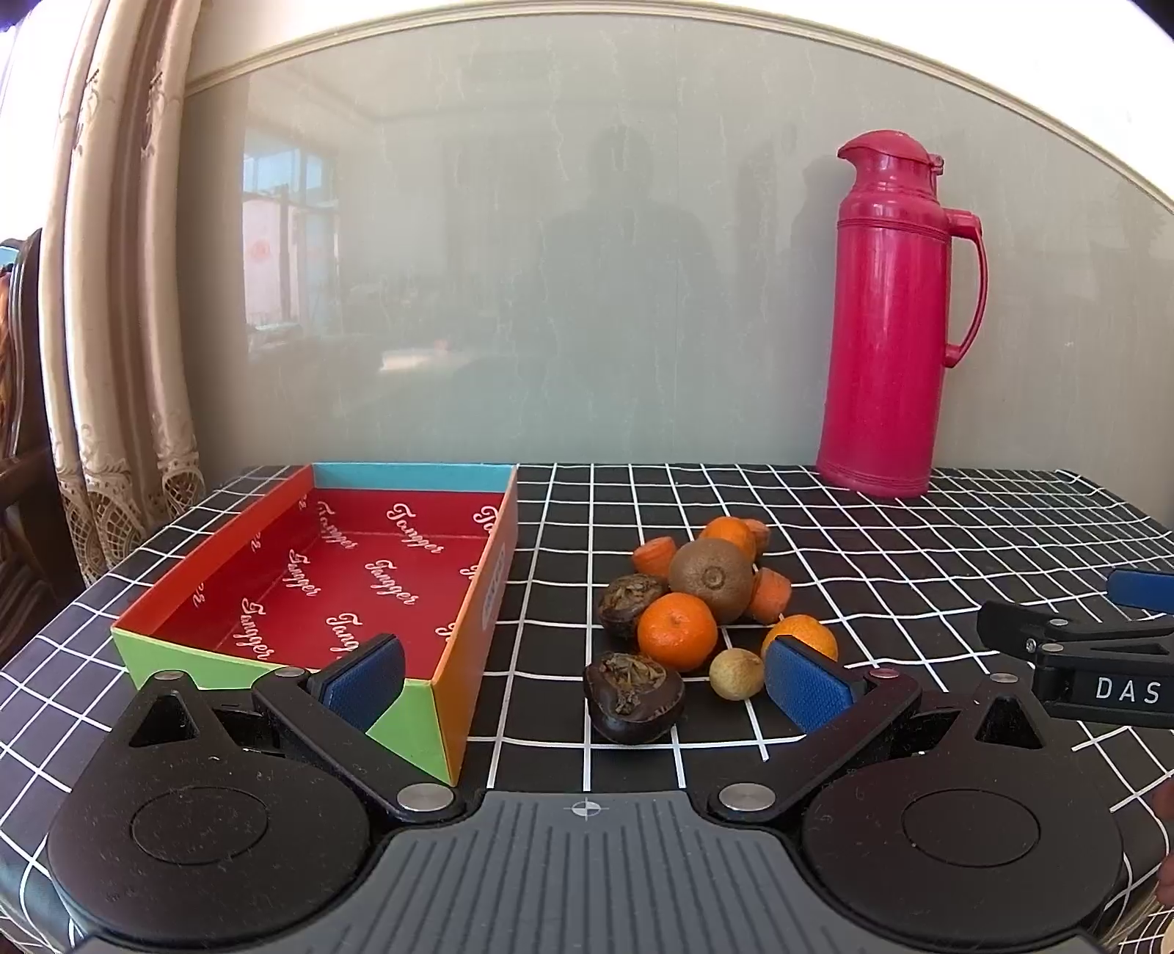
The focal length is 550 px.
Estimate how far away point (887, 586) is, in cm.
33.0
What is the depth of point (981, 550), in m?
0.375
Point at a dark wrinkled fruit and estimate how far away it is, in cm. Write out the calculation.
Pixel: (633, 697)
Opposite edges: (587, 698), (683, 698)
Size in pixels = 683 − 587 = 96 px
Actual size ≈ 4.0 cm
Distance = focal length × actual size ÷ size in pixels = 550 × 4.0 ÷ 96 = 22.9 cm
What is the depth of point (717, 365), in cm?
56.0
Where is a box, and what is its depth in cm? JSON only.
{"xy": [348, 555], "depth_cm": 35.7}
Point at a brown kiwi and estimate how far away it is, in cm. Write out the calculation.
Pixel: (711, 568)
Opposite edges: (679, 549), (749, 601)
Size in pixels = √((749 − 679)² + (601 − 549)²) = 87 px
Actual size ≈ 4.6 cm
Distance = focal length × actual size ÷ size in pixels = 550 × 4.6 ÷ 87 = 29.1 cm
